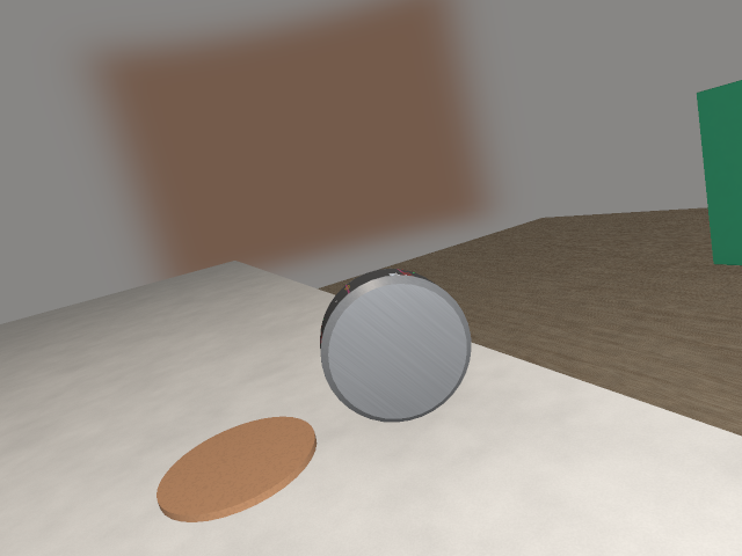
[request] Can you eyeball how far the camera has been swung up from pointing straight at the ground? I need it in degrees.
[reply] ~80 degrees.
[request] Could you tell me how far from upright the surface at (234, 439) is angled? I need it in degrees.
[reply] ~90 degrees.
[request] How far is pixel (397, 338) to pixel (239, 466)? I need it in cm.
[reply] ~11.1cm.
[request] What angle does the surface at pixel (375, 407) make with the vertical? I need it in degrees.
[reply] ~0 degrees.
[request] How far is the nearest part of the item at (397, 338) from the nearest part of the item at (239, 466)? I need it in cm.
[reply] ~2.6cm.
